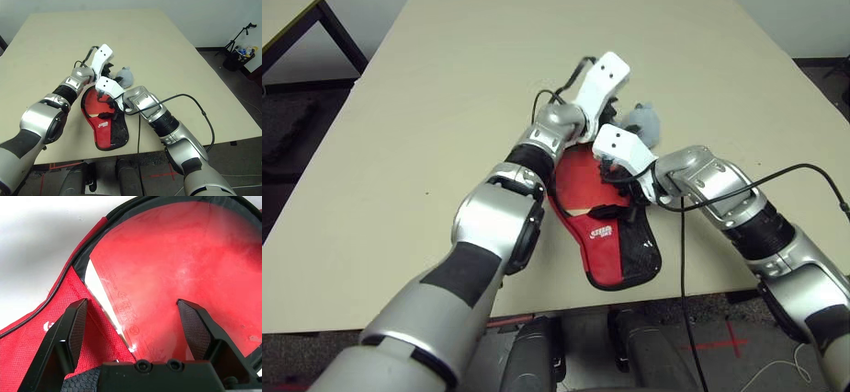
**Question:** From the camera, how far is the surface at (x=27, y=338)?
[A] 8.4 inches
[B] 22.8 inches
[C] 5.1 inches
[D] 13.8 inches
**Answer:** [C]

**Question:** How far off is the ping-pong paddle seen at (x=184, y=265) from whoever took this picture?
[A] 5.4 inches
[B] 3.8 inches
**Answer:** [A]

**Question:** what is distance of the surface at (x=127, y=266) to the camera
[A] 5.3 inches
[B] 8.4 inches
**Answer:** [A]

**Question:** At what distance from the camera does the surface at (x=181, y=352) appear?
[A] 4.9 inches
[B] 2.7 inches
[C] 8.9 inches
[D] 16.2 inches
**Answer:** [A]

**Question:** Need depth of the surface at (x=60, y=295) from the camera.
[A] 2.4 inches
[B] 5.2 inches
**Answer:** [B]

**Question:** In three-dimensional space, how far apart are the ping-pong paddle seen at (x=184, y=265) and the surface at (x=45, y=248)?
[A] 1.4 inches
[B] 4.6 inches
[C] 2.6 inches
**Answer:** [B]

